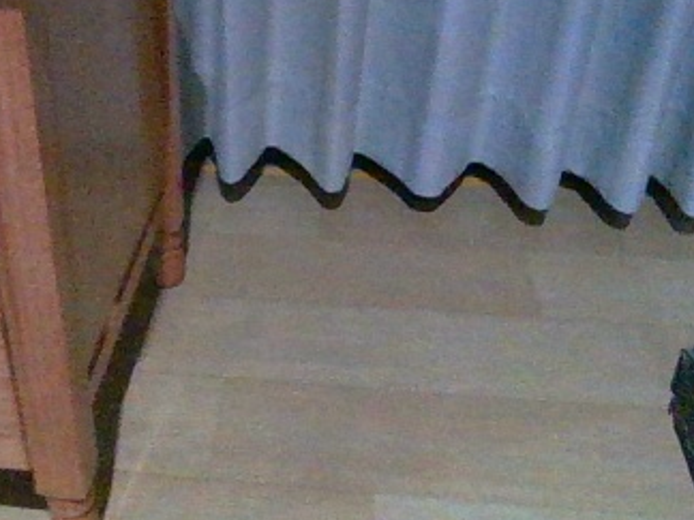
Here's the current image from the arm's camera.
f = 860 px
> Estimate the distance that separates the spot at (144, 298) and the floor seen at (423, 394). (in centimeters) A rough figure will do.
Looks like 32 centimeters.
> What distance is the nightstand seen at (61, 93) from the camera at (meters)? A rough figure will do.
Its depth is about 0.46 meters.
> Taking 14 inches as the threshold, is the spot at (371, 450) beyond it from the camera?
yes
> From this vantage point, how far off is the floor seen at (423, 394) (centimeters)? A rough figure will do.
I'd estimate 86 centimeters.
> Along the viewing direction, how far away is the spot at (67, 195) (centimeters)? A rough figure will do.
Somewhere near 49 centimeters.
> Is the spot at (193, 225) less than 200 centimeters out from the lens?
yes
